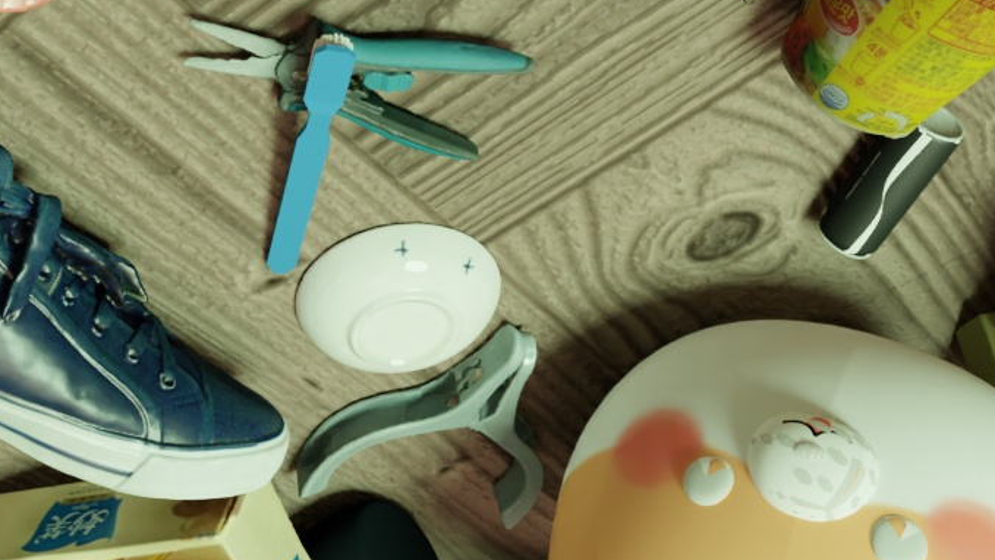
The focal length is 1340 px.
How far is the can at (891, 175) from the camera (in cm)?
64.5
